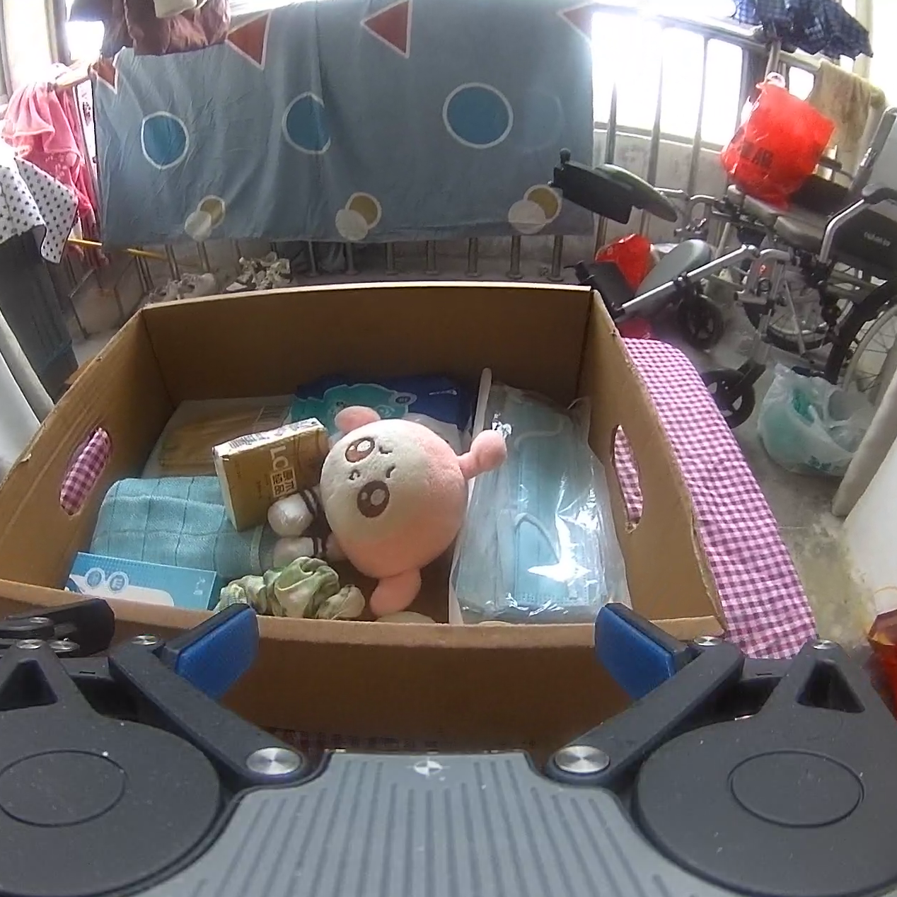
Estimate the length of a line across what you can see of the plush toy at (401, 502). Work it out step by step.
Real size ≈ 8.6 cm
Opposite edges: (326, 457), (456, 536)
Apparent size = √((456 - 326)² + (536 - 457)²) = 152 px
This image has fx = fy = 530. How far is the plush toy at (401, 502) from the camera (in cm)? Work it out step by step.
Depth = focal length · real size / apparent size = 530 · 8.6 / 152 = 30.0 cm
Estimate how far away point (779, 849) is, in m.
0.037
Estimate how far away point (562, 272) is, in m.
1.641
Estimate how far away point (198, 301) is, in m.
0.364
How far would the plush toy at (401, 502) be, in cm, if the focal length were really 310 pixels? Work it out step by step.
Depth = focal length · real size / apparent size = 310 · 8.6 / 152 = 17.5 cm
